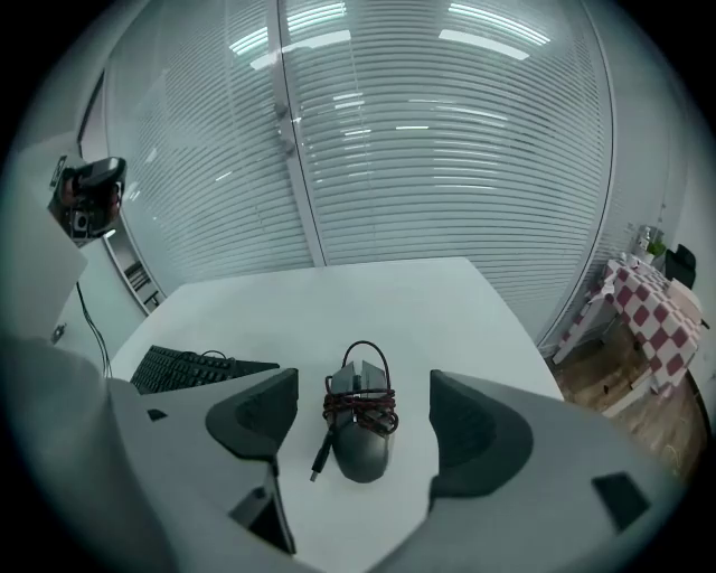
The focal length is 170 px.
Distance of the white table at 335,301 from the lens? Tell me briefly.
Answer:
About 35.8 cm.
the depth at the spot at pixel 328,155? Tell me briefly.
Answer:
Maybe 35.3 cm.
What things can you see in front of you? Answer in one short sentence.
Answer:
I can see a mouse with its cable wrapped around it, a black keyboard, a white table, windows with blinds, and a checkered cloth on the right.
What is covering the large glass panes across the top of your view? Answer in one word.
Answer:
Blinds
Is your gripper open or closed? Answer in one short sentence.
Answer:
My gripper is open.
